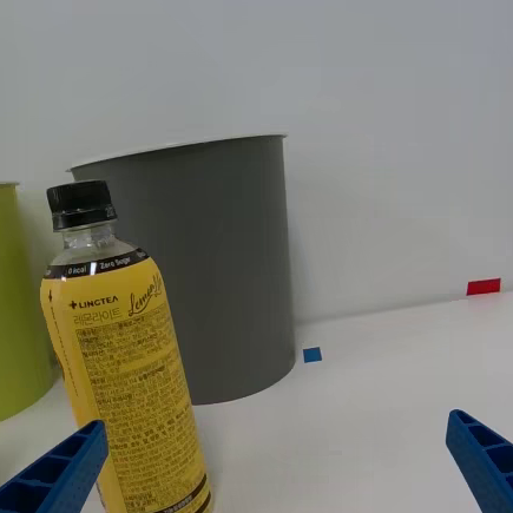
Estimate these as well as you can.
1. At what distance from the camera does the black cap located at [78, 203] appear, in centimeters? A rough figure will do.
22 cm.
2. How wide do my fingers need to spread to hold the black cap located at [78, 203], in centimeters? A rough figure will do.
3 cm.
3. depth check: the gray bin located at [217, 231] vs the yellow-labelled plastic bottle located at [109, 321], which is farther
The gray bin.
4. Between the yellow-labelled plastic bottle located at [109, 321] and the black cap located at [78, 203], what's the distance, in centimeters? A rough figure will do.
6 cm.
